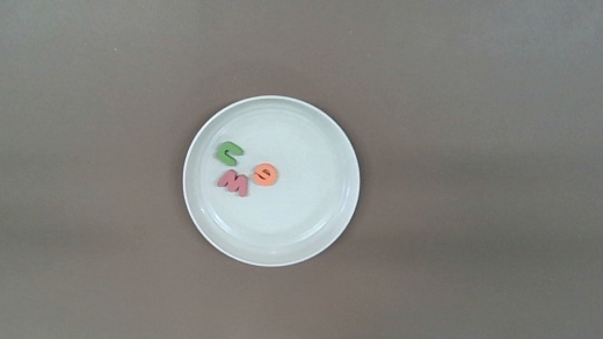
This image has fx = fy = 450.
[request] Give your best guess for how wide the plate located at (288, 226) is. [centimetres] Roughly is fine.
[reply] 20 cm
